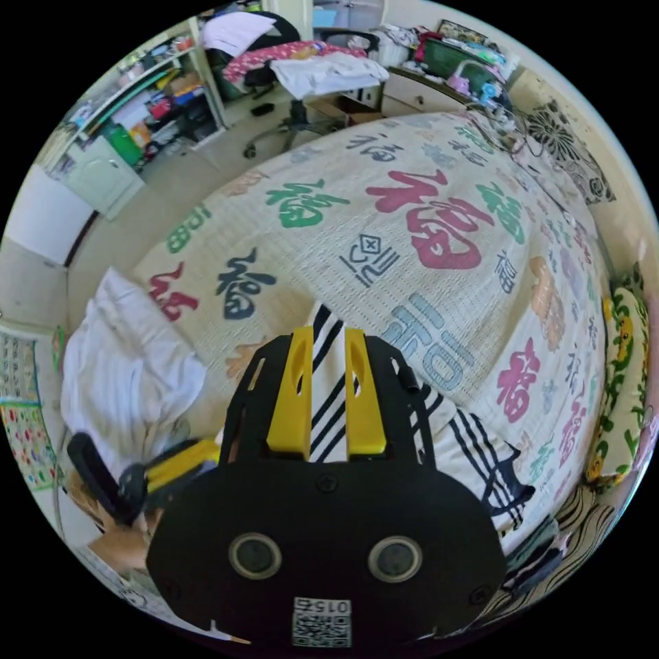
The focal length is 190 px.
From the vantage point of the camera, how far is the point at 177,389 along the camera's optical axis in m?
0.202

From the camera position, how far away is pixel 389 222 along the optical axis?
248 mm

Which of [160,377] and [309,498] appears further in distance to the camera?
[160,377]

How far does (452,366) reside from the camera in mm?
223

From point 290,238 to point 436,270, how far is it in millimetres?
208

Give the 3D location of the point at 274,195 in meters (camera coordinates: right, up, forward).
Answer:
(-0.084, 0.219, 0.251)

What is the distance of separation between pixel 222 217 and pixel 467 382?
1.452 ft

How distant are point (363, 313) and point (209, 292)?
20.9 centimetres

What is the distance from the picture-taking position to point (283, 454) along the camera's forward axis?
5.9cm

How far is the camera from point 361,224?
0.245m

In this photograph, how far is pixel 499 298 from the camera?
234 mm

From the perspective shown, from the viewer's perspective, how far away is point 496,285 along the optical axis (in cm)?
23.8

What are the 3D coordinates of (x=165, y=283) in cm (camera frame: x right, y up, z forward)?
(-25.5, 8.0, 23.1)

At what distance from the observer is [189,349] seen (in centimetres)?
21.3

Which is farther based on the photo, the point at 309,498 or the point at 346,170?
the point at 346,170

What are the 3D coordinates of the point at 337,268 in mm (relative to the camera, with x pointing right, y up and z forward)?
(12, 84, 236)

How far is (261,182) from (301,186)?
0.071 metres

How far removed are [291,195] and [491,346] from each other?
38.2 cm

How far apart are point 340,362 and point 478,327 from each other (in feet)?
0.686

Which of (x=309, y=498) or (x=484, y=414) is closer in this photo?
(x=309, y=498)

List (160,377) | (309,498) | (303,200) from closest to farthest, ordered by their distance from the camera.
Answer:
(309,498)
(160,377)
(303,200)

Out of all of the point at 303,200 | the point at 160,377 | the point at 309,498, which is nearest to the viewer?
the point at 309,498

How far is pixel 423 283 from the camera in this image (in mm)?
236
